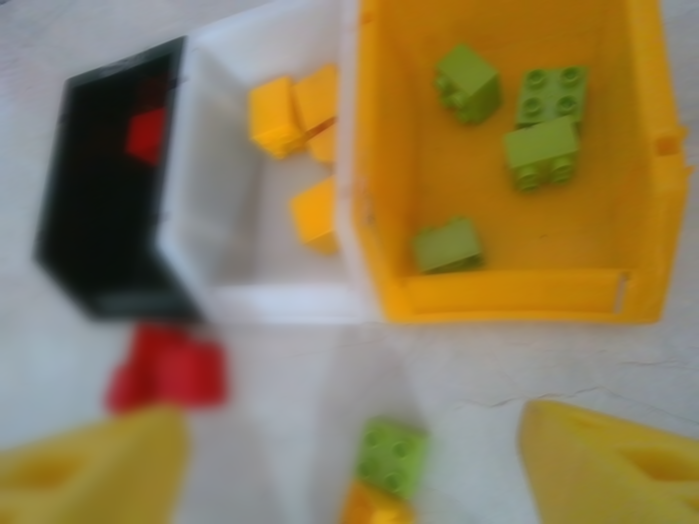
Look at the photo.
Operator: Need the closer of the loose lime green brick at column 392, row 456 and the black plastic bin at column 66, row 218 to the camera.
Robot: The loose lime green brick
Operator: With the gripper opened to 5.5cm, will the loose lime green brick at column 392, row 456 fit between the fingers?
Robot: Yes
